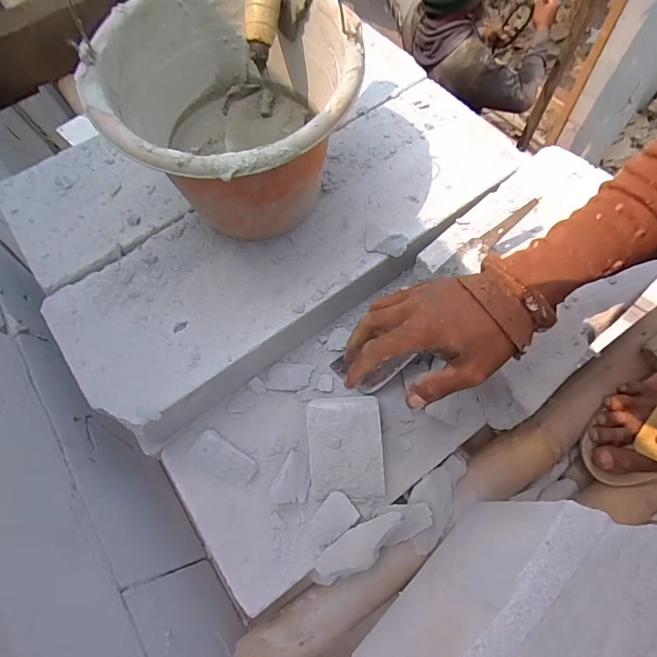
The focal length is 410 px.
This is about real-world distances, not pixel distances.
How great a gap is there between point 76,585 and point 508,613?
13.49 inches

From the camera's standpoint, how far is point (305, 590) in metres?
0.435

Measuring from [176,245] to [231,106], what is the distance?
0.171 m

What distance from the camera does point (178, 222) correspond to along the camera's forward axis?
497mm

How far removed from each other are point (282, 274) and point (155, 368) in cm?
16.9

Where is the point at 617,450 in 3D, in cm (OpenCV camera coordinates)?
(30.9, 13.0, 43.4)

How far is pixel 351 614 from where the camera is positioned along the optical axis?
1.374 feet

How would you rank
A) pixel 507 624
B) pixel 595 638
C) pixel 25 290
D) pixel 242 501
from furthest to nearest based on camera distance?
pixel 25 290 → pixel 242 501 → pixel 507 624 → pixel 595 638

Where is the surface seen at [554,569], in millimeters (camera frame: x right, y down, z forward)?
(135, 144, 242)

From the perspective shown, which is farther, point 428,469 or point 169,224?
point 169,224

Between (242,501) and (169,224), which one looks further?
(169,224)

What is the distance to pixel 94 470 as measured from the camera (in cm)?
44.7

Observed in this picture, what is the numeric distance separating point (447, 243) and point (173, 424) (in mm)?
378

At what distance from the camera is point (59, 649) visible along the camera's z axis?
300 mm

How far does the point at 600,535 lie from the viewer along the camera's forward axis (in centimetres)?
24.2

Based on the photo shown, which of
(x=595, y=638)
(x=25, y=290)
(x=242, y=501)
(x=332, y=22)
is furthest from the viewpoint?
(x=25, y=290)

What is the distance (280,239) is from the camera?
18.76 inches

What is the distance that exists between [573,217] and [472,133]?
0.304m

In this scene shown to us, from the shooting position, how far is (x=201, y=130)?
47.0 centimetres

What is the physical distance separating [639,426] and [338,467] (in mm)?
322

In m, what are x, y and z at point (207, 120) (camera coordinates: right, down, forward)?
(-0.142, -0.245, 0.477)

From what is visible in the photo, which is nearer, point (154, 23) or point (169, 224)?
point (154, 23)

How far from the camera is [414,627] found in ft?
1.039
